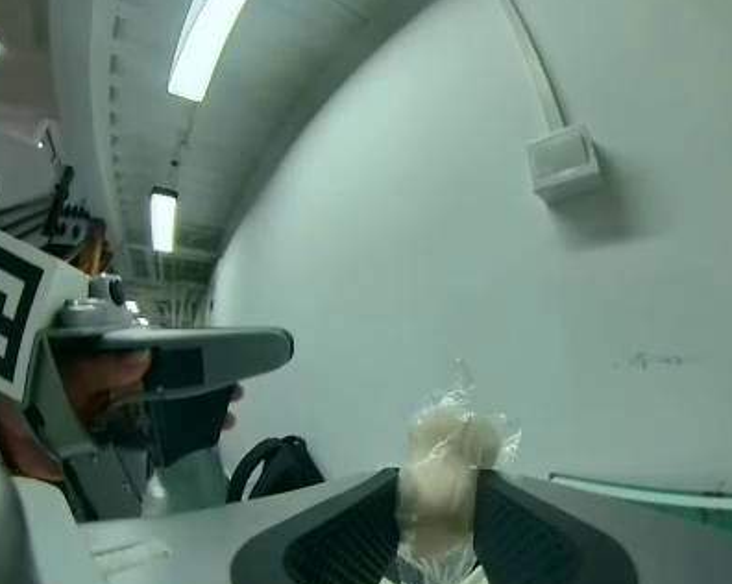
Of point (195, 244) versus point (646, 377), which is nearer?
point (646, 377)

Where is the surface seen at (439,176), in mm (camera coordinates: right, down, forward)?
(128, -222, 507)

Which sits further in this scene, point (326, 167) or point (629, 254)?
point (326, 167)

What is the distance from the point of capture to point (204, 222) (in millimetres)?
2926

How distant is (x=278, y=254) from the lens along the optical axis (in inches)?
47.92

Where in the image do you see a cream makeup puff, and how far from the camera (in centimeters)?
[444, 466], 9.3 centimeters

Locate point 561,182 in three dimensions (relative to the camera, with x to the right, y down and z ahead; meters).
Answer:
(0.224, -0.143, 0.278)

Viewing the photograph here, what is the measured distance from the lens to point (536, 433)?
0.28 meters

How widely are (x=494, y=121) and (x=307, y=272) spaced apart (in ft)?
2.24

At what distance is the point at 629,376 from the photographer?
0.682 ft

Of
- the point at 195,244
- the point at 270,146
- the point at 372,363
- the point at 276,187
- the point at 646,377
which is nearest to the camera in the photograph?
the point at 646,377

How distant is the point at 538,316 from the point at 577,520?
0.32 meters

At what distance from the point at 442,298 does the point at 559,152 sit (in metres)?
0.28

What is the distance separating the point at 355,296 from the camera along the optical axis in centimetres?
67.3

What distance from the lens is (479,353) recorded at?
379 mm

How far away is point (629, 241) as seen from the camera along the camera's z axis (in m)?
0.23

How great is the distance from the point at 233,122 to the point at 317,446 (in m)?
1.92

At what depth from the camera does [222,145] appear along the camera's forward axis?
74.31 inches
